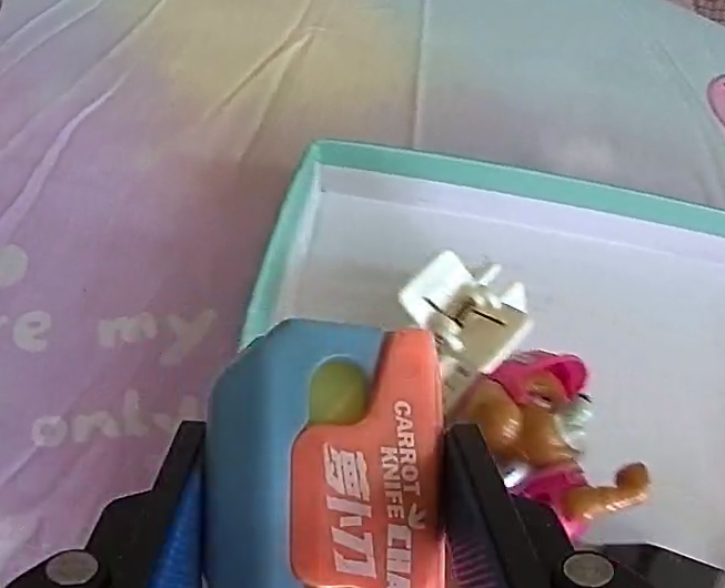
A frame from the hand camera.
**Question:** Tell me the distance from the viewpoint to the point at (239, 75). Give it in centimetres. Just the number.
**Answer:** 28.1

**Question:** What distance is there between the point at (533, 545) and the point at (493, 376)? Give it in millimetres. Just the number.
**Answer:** 116

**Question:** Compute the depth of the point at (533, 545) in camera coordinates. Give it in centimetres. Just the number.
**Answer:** 8.4

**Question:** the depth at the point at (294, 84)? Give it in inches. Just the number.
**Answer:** 11.0

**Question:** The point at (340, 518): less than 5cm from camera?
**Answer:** no

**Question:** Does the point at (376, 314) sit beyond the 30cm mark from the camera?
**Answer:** no

